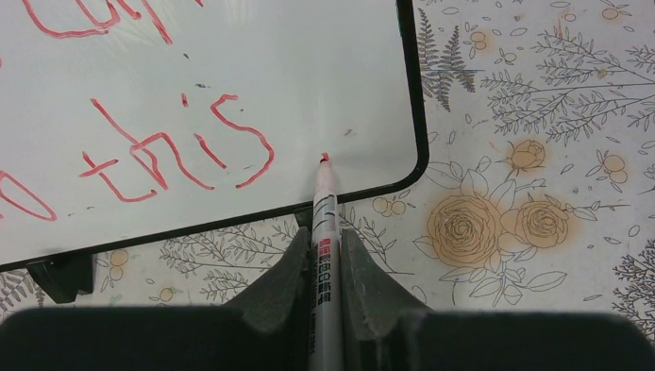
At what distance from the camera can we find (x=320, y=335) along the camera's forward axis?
0.095 meters

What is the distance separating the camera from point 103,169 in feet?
0.658

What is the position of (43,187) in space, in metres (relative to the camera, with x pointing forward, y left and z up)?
(0.208, 0.145, -0.001)

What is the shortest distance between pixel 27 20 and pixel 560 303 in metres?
0.269

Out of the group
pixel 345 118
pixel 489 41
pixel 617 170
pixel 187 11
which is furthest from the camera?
pixel 489 41

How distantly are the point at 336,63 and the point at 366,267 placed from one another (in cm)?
9.3

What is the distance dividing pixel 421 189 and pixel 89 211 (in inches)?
7.22

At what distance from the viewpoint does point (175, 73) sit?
16.9 cm

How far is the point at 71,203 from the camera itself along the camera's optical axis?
0.704 ft

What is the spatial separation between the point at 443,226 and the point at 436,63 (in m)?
0.104

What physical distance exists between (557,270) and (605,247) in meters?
0.027

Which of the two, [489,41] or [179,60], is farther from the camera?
[489,41]

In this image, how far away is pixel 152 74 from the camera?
0.169 metres

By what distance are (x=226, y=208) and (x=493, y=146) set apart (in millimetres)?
154

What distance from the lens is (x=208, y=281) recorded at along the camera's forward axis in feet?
0.801

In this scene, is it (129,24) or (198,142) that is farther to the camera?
(198,142)

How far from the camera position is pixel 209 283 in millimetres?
244

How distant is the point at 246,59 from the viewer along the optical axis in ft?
0.541

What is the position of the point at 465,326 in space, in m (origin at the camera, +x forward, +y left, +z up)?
(0.033, -0.011, -0.012)

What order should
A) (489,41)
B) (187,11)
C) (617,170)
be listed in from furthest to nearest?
(489,41)
(617,170)
(187,11)

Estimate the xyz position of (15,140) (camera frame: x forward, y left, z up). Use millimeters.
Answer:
(190, 146, 21)

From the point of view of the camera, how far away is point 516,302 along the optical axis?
209 mm

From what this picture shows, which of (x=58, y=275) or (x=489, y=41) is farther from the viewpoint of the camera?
(x=489, y=41)
